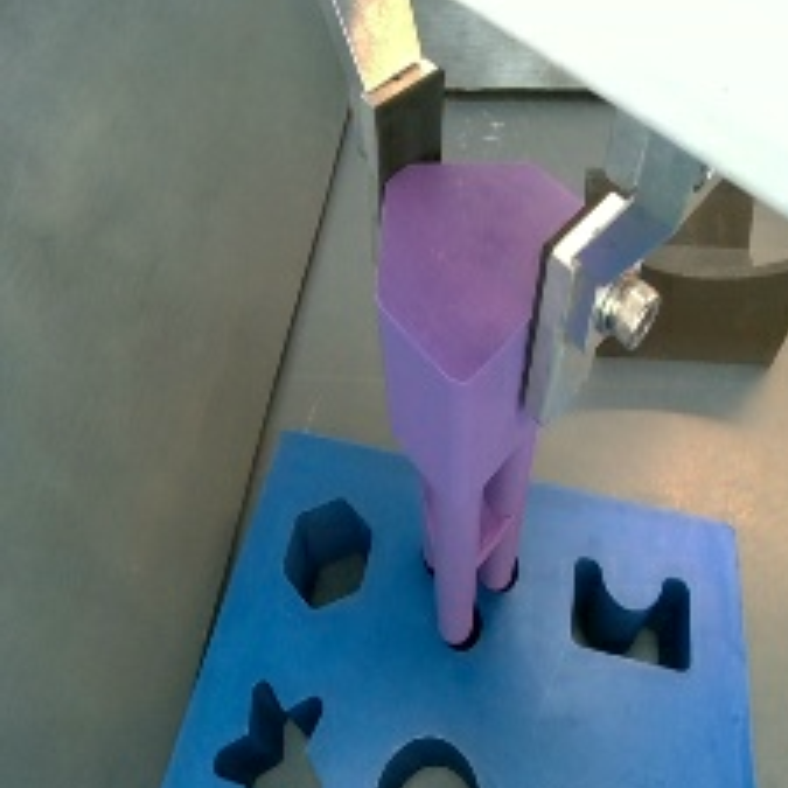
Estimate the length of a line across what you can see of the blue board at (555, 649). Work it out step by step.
Real span ≈ 23.2 cm
Opposite edges: (211, 649), (744, 649)
Span in the image = 744 - 211 = 533 px
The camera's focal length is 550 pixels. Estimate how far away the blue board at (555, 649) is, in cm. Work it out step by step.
Distance = focal length × real span / span in the image = 550 × 23.2 / 533 = 23.9 cm
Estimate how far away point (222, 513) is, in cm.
31.4
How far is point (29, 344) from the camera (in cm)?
26.1
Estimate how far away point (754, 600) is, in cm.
29.3
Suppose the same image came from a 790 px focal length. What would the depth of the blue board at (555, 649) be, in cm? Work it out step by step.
Distance = focal length × real span / span in the image = 790 × 23.2 / 533 = 34.4 cm
